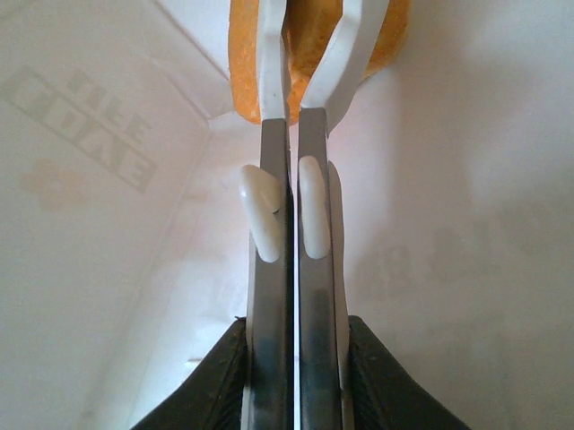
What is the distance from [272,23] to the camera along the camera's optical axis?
126mm

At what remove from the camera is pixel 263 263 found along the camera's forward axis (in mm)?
90

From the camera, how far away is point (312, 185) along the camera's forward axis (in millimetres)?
92

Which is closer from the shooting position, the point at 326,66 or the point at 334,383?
the point at 334,383

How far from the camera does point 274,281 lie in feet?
0.29

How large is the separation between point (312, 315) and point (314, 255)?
0.01 metres

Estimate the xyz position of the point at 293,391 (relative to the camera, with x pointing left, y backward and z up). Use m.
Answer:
(-0.001, -0.077, -0.039)

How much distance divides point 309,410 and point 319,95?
9.1 cm

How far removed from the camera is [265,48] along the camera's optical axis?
4.94 inches

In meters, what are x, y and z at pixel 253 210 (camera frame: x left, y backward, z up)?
(0.009, -0.090, 0.002)

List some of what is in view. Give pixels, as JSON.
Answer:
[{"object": "orange fake bread", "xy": [245, 72]}]

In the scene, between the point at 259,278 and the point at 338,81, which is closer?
the point at 259,278

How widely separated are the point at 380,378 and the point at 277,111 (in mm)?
86

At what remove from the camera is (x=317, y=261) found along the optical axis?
9.1 centimetres

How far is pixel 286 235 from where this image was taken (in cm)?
9.4

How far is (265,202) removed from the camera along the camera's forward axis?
9.1cm

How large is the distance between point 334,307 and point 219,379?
3.4 centimetres
